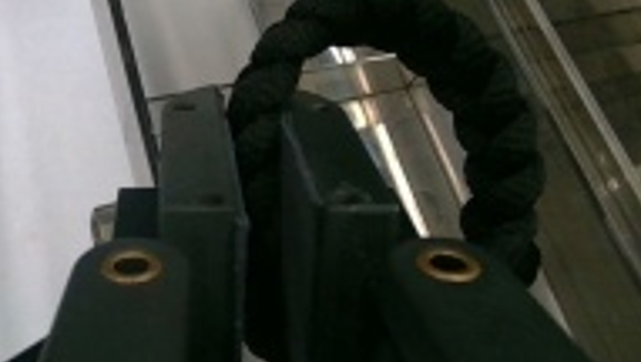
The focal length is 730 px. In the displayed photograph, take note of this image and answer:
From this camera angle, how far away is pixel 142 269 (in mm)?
71

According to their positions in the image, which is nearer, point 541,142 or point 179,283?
point 179,283

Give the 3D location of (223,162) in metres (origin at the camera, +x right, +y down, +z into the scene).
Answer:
(-0.012, -0.002, 0.086)

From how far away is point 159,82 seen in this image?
0.232 meters

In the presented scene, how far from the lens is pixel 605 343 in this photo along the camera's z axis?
137 millimetres

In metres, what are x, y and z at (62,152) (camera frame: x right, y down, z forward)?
(-0.078, -0.008, 0.214)

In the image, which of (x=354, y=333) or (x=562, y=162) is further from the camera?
(x=562, y=162)

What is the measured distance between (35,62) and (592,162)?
0.560ft

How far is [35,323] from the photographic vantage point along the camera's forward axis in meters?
0.194

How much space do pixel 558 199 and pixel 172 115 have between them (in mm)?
63

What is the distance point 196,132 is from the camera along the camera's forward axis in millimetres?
92

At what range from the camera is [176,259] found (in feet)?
0.233

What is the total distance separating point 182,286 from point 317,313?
0.060ft

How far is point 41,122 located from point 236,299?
159 millimetres

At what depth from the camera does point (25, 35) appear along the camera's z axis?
8.79 inches

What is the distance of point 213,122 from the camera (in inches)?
3.78

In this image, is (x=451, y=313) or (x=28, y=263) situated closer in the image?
(x=451, y=313)
